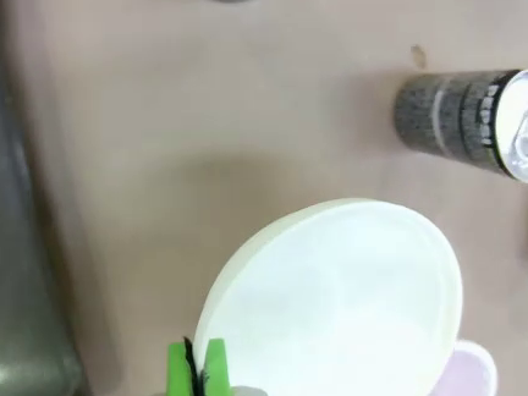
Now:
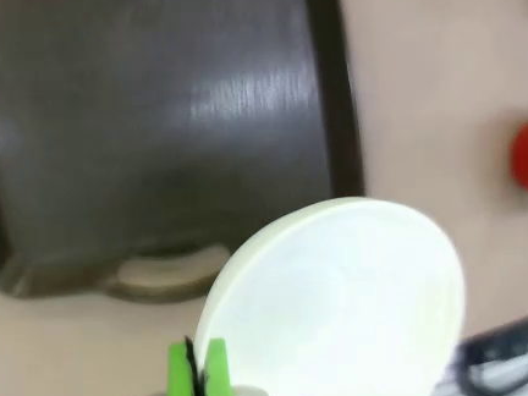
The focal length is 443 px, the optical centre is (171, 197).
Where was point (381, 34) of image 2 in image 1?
[122, 198]
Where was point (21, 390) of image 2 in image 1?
out of view
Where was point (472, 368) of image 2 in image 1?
out of view
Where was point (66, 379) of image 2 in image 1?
out of view
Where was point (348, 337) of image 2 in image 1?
out of view
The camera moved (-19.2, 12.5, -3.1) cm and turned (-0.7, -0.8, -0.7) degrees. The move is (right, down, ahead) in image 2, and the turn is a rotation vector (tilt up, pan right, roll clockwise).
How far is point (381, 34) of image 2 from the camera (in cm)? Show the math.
Match in image 1: (122, 198)
Lens distortion: too large to triangulate
Estimated depth ≈ 30.6 cm
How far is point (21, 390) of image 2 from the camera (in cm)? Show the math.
Match in image 1: out of view, so can't triangulate
Estimated depth ≈ 36.2 cm
